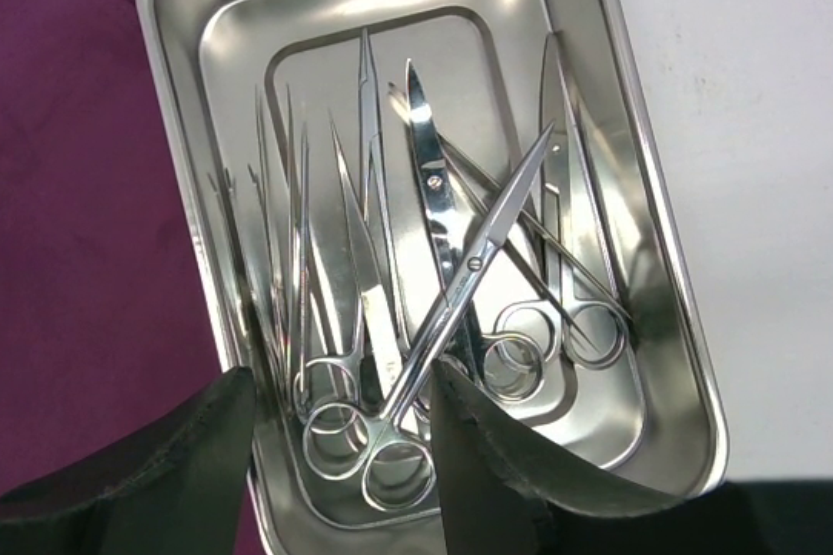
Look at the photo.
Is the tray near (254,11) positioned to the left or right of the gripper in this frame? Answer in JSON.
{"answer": "left"}
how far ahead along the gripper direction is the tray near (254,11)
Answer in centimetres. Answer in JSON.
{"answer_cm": 16.7}
